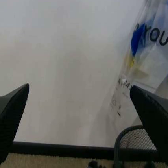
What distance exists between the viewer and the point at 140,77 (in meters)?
0.467

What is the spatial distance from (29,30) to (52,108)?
247 millimetres

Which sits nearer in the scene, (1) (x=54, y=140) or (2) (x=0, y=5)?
(2) (x=0, y=5)

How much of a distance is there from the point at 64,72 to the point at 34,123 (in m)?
0.220

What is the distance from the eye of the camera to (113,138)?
598 mm

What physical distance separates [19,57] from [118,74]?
0.380 meters

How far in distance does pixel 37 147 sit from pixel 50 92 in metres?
0.218

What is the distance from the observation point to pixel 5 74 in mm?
470

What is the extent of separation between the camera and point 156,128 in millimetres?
99

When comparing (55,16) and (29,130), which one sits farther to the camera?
(29,130)

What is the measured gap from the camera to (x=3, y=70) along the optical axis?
465mm

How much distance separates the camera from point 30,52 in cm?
45.8

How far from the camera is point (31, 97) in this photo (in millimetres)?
505

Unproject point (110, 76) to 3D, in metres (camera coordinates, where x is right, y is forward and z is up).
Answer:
(0.101, 0.512, 0.021)

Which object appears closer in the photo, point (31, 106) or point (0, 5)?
point (0, 5)

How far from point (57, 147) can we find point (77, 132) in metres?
0.109

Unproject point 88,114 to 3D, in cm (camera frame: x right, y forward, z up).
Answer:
(2.0, 55.1, -9.9)

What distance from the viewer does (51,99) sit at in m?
0.516

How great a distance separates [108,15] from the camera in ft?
1.481

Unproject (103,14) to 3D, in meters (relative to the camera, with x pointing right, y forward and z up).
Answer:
(0.065, 0.449, 0.175)

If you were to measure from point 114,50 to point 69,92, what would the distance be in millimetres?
209
